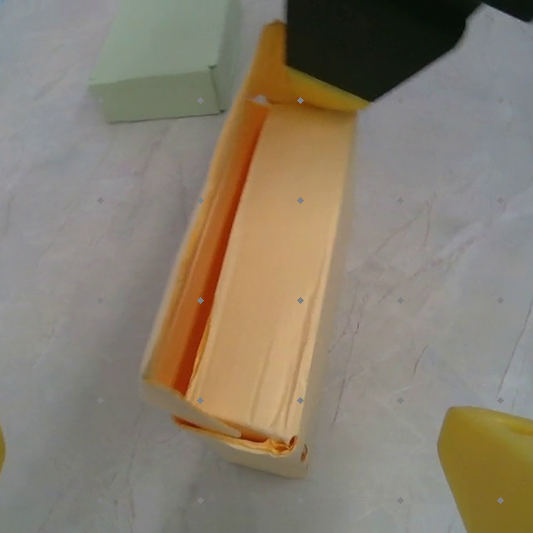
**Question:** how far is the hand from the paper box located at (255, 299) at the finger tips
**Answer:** 2.5 inches

